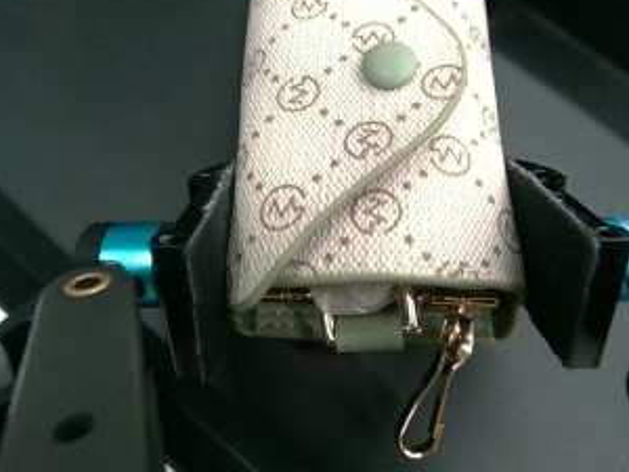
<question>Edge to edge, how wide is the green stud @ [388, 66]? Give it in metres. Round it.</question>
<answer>0.01 metres.</answer>
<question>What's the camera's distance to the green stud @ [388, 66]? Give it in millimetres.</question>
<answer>92 millimetres.</answer>
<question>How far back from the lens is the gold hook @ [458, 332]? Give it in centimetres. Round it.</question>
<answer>9 centimetres.</answer>
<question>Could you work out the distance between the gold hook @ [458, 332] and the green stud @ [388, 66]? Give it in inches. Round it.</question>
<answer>2 inches.</answer>
